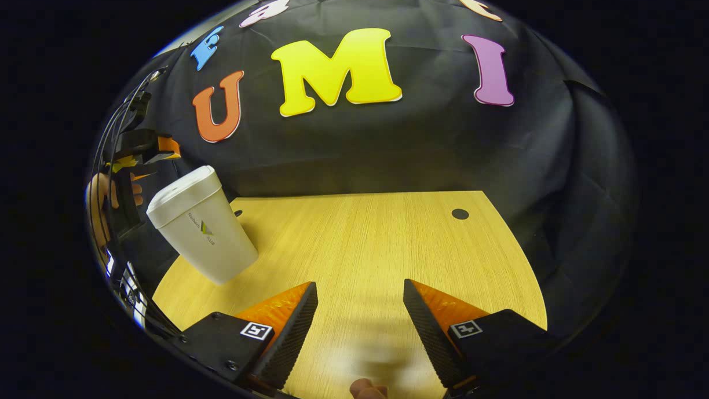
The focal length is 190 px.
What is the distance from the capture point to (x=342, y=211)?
0.611 meters

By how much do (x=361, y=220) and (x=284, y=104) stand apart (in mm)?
473

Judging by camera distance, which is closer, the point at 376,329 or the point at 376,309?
the point at 376,329

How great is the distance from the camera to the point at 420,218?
52.0cm

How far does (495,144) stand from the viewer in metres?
0.437

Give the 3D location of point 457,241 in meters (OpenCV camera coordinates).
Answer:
(0.264, 0.120, 0.413)

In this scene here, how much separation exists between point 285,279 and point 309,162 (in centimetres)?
41.5

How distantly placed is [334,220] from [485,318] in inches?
20.94

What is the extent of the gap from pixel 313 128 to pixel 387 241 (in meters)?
0.424

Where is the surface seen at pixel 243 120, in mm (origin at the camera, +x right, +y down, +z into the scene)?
(-394, -321, 513)

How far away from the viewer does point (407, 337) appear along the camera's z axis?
0.749 ft

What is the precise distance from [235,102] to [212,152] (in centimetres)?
27.4

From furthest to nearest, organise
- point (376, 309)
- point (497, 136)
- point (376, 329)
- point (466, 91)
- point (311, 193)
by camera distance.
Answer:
point (311, 193)
point (497, 136)
point (466, 91)
point (376, 309)
point (376, 329)

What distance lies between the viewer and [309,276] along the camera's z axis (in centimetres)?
39.3

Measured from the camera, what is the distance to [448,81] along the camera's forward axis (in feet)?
1.168

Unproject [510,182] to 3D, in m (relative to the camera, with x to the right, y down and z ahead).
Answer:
(0.561, -0.077, 0.495)

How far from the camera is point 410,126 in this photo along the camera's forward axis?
0.467 meters

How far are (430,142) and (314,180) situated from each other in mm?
414

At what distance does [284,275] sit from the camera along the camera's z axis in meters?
0.399

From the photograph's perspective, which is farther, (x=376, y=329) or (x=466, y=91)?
(x=466, y=91)

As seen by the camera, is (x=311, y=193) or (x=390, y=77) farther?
(x=311, y=193)

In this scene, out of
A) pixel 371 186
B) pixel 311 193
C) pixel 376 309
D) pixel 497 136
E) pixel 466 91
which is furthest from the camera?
pixel 311 193

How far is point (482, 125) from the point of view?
0.412 metres
